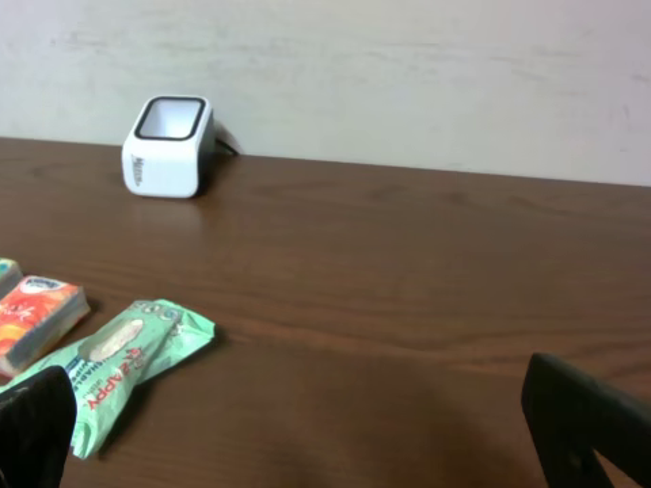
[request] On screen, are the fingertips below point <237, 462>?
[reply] no
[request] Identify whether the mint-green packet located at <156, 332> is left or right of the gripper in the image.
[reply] left
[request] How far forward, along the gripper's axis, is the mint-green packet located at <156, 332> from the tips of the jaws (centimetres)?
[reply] 16.8 cm
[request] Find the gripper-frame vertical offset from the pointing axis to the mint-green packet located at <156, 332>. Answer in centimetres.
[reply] down 10.5 cm
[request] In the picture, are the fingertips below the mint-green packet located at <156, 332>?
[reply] yes
